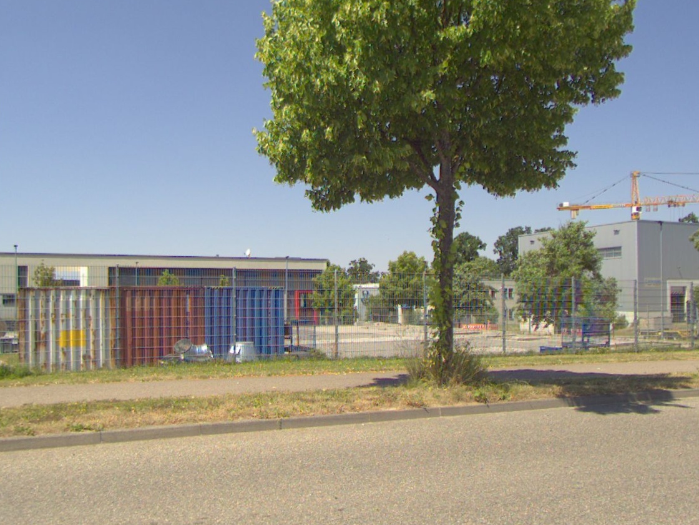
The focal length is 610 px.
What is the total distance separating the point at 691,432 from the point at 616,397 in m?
2.06

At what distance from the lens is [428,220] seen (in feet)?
28.8

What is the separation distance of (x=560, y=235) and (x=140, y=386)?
43644 millimetres

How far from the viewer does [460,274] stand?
189 ft

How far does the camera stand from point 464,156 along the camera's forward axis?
9.76m

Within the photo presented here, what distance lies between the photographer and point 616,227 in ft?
245

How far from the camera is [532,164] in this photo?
1023 centimetres

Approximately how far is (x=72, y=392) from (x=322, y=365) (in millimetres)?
5029

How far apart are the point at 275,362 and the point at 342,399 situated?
16.6ft

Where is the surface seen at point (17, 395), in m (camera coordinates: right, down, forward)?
(-4.39, 1.69, 7.69)

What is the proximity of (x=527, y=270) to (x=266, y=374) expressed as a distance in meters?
39.4

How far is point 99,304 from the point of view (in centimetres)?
1589

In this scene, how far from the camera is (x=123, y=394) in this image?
26.8 feet

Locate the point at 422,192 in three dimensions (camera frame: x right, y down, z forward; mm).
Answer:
(1011, -956, 8929)

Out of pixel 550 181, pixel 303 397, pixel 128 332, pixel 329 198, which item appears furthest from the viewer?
pixel 128 332

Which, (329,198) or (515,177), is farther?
(515,177)

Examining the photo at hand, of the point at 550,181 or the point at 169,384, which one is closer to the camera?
the point at 169,384

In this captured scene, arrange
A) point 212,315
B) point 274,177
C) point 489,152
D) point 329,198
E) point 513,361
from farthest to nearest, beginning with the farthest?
point 212,315 → point 513,361 → point 489,152 → point 329,198 → point 274,177

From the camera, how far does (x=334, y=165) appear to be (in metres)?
8.59

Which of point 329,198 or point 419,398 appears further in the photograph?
point 329,198

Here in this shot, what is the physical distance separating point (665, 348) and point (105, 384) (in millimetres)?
15285

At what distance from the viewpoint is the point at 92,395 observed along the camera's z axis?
7577 mm

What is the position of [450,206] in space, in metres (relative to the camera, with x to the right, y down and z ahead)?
(1.42, -0.76, 9.03)
